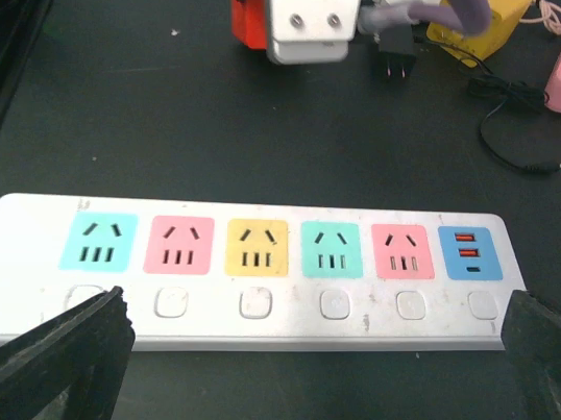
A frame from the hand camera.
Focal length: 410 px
Prompt: Which piece, left or right, would the pink outlet block at <401, 252> land in if the picture were sliced top to bottom at a point between the pink outlet block at <401, 252> and the teal outlet at <98, 245>?
A. right
B. left
Response: A

Prompt: If the wrist camera were rolled a full turn about its viewing axis before the shot, which side of the pink outlet block at <401, 252> would the teal outlet at <98, 245> appear on, right or left?
A. right
B. left
Response: B

